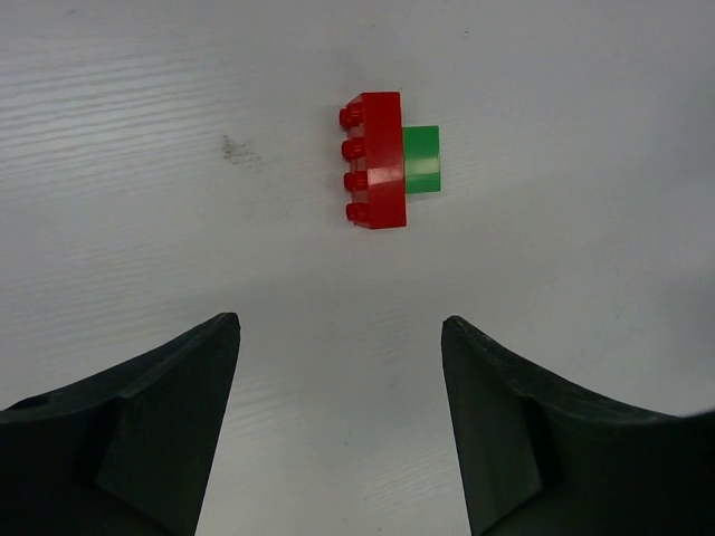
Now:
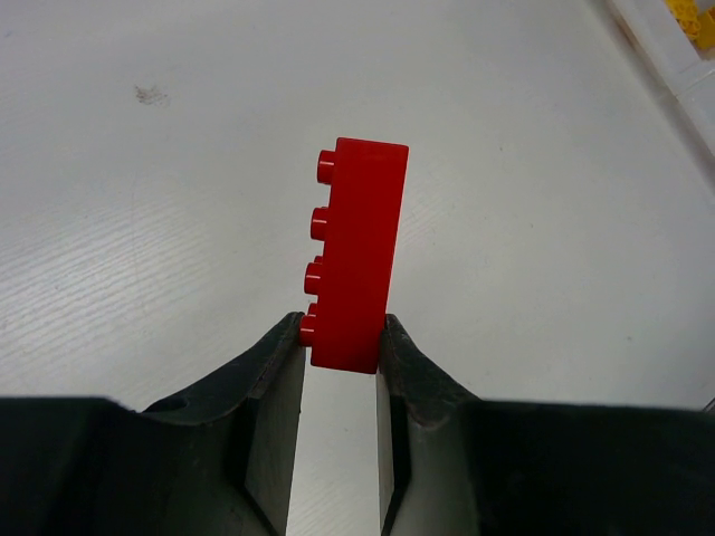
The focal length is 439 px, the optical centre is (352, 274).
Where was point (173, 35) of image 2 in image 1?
[293, 72]
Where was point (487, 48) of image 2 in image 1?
[661, 189]
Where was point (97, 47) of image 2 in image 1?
[187, 65]
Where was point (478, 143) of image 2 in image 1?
[596, 305]
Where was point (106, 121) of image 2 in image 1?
[172, 176]
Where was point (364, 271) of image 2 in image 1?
moved
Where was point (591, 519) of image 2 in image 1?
on the gripper
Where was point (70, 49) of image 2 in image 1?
[150, 59]
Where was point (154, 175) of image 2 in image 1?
[214, 263]
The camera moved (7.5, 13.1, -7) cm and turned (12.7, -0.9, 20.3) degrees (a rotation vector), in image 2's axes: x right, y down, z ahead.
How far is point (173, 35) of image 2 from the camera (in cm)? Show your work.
In image 1: (293, 72)
Lens distortion: small
Corrected for the turn = (293, 72) rotated by (-12.7, 0.9, -20.3) degrees = (258, 208)
Disparity in y = 208 - 35 = 173 px
Pixels from centre = 208 - 274 = -66 px
Depth = (focal length × move down - pixels from centre × move ahead) / disparity = (439 × 13.1 - (-66) × (-7)) / 173 = (5750.9 - 462) / 173 = 5288.9 / 173 = 30.6 cm
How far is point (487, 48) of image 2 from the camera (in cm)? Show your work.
In image 1: (661, 189)
Lens distortion: small
Corrected for the turn = (661, 189) rotated by (-12.7, 0.9, -20.3) degrees = (627, 186)
Disparity in x = 627 - 487 = 140 px
Pixels from centre = 627 - 352 = 275 px
Depth = (focal length × move right - pixels from centre × move ahead) / disparity = (439 × 7.5 - 275 × (-7)) / 140 = (3292.5 - (-1925)) / 140 = 5217.5 / 140 = 37.3 cm
